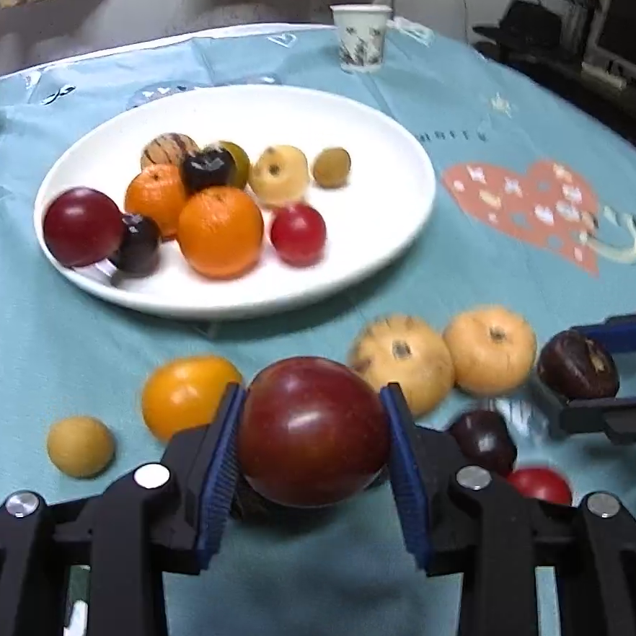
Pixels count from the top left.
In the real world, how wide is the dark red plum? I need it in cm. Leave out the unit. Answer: 3.6
